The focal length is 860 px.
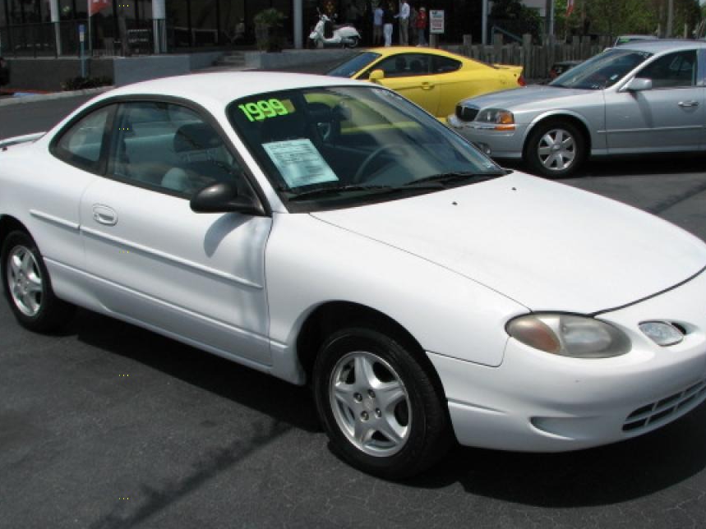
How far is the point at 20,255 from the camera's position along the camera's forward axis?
17.2 ft

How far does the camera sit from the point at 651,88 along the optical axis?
10.1 metres

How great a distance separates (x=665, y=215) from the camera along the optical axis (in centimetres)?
815

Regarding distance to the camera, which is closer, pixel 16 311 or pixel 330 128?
pixel 330 128

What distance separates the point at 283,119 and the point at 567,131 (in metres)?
6.64

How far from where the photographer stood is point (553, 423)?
307cm

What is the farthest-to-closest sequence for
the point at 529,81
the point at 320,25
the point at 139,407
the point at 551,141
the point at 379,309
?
the point at 320,25 → the point at 529,81 → the point at 551,141 → the point at 139,407 → the point at 379,309

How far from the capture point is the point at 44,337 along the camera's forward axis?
529 cm

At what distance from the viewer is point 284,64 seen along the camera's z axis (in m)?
29.5

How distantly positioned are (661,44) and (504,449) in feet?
28.4

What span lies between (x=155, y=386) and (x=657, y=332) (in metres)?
2.56

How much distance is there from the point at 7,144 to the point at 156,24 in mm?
23656

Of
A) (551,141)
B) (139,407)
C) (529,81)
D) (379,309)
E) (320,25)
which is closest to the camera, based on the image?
(379,309)

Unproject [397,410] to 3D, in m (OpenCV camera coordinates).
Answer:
(0.18, 0.58, 3.44)

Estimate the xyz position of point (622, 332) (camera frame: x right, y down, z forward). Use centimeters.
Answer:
(98, 25, 310)

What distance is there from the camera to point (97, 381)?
180 inches

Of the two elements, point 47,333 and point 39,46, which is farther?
point 39,46

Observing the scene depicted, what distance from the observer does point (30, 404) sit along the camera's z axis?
4309 millimetres

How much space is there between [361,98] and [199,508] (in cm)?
242

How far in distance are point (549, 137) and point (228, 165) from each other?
22.2ft

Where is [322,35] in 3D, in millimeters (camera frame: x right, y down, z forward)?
(-1100, -8315, 31531)

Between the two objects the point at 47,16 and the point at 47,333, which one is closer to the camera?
the point at 47,333

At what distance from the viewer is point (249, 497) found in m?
3.39
